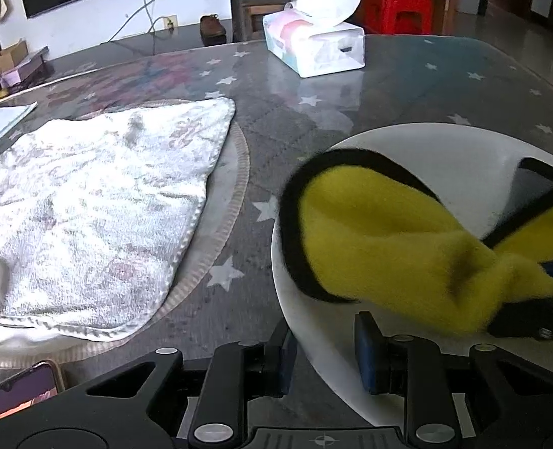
**Question:** Straight-line distance, pixel (84,370) to pixel (344,273) in mm?
**Answer:** 156 mm

**Question:** Straight-line distance, pixel (220,325) to pixel (214,118) in mm?
**Answer:** 225 mm

**Question:** Straight-line distance, pixel (74,51) to pixel (137,276) in mm?
**Answer:** 2541 mm

